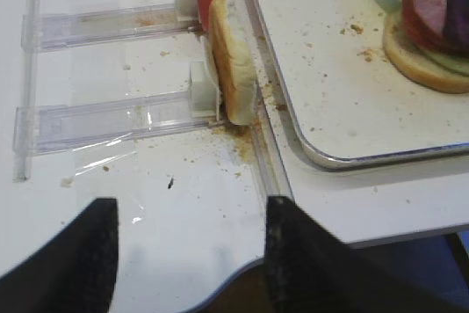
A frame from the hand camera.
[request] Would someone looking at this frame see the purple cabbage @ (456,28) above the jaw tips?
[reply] yes
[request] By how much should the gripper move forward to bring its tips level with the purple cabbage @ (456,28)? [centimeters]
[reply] 20.5
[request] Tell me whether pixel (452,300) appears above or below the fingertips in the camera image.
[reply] below
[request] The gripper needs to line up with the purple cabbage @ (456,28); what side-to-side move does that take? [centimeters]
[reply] right 18.9
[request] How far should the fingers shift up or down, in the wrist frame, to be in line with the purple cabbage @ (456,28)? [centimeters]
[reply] up 2.4
